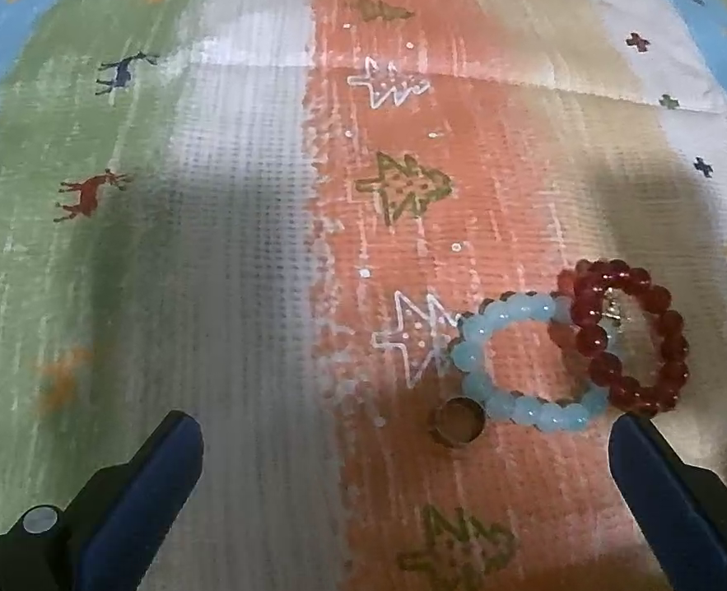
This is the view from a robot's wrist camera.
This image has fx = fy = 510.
Let me know the depth of the spot at (419, 285). I need it in m. -> The z-distance from the camera to the spot at (419, 285) is 0.200 meters.
What's the length of the vector from the spot at (325, 165) to the spot at (580, 180), in m? -> Measured point to point, the spot at (325, 165) and the spot at (580, 180) are 0.128 meters apart.
please estimate depth for the spot at (325, 165)
I need it in m. -> The camera sees the spot at (325, 165) at a depth of 0.220 meters.
